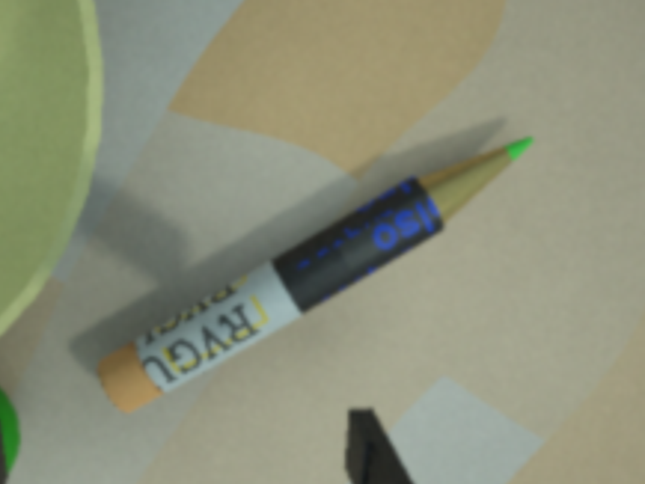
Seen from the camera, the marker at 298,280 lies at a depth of 194 millimetres.
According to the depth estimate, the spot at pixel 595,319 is 235 millimetres from the camera.
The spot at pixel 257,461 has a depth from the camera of 228 millimetres.
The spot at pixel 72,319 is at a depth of 203 millimetres.
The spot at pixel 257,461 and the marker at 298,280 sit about 69 millimetres from each other.
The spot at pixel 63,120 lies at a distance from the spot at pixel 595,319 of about 174 millimetres.
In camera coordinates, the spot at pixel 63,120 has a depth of 161 millimetres.
